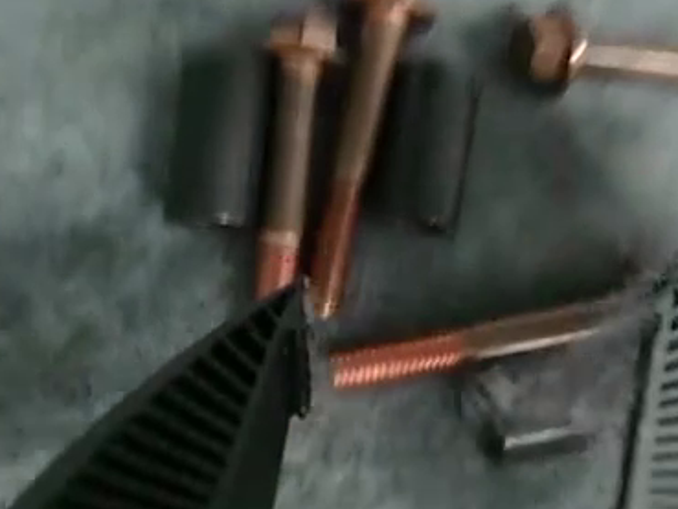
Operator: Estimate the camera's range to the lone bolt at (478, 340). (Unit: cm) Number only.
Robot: 16.2
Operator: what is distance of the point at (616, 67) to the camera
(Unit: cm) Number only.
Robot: 17.8
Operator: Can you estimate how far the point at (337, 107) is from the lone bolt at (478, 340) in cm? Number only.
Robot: 5.5
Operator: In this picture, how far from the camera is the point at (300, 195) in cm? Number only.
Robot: 16.0
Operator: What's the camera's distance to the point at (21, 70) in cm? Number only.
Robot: 16.5
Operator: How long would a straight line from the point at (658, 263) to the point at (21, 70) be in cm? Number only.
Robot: 13.8
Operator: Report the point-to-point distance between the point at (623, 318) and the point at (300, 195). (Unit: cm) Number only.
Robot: 6.9
